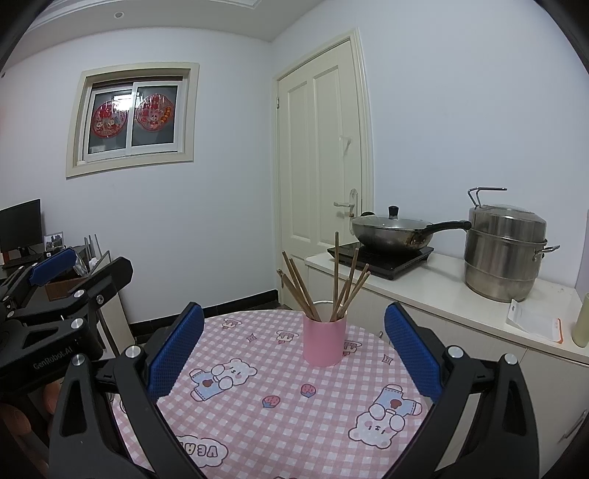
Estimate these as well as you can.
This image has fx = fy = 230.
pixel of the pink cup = (325, 341)
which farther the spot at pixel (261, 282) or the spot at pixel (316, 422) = the spot at pixel (261, 282)
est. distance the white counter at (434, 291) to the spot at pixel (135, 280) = 1.792 metres
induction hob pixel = (383, 259)
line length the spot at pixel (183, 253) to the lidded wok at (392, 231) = 1.461 metres
